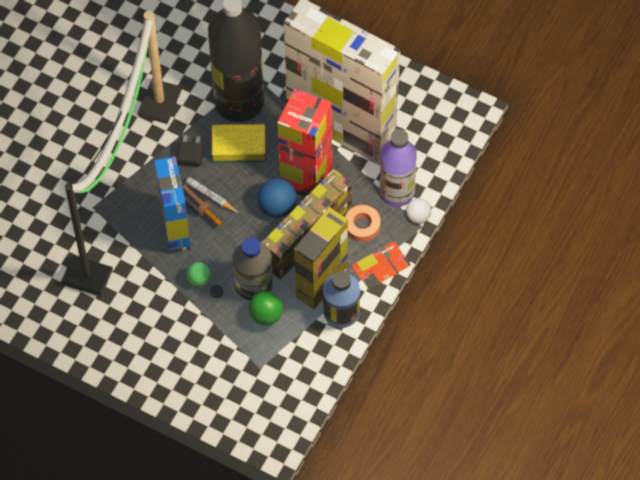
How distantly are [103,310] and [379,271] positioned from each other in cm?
46.6

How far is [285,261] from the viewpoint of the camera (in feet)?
13.557

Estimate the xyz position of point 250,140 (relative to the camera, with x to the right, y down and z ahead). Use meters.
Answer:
(-0.119, -0.170, 4.259)

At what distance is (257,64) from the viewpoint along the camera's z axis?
417.7 cm

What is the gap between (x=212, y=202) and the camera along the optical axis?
13.907ft

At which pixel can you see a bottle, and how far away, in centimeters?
[341,300], 404.9 centimeters

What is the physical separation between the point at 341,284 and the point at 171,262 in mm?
327

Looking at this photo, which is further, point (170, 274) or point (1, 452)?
point (1, 452)

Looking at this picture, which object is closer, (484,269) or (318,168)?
(318,168)

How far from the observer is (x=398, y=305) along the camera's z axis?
4.842 metres

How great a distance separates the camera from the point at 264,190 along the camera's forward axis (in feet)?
13.717

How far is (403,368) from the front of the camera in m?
4.780

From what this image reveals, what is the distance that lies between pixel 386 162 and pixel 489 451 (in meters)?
0.816

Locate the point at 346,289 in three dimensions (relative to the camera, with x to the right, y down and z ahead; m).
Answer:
(0.043, 0.080, 4.038)

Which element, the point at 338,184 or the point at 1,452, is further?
the point at 1,452

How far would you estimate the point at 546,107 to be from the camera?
5042 millimetres

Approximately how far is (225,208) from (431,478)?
765mm

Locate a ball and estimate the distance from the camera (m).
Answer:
(198,274), 4.135 m

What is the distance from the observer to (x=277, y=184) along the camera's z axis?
417.9 centimetres
